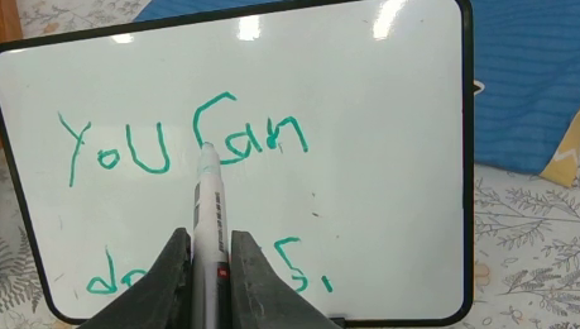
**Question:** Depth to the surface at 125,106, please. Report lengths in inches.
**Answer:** I'd say 13.2 in.

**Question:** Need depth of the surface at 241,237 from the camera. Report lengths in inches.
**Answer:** 5.4 in.

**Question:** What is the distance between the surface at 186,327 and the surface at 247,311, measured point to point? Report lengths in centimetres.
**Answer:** Best guess: 1.7 cm.

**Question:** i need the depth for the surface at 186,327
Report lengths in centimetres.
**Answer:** Close to 10.0 cm.

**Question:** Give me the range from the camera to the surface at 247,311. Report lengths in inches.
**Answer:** Somewhere near 3.5 in.

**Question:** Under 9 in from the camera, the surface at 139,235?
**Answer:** No

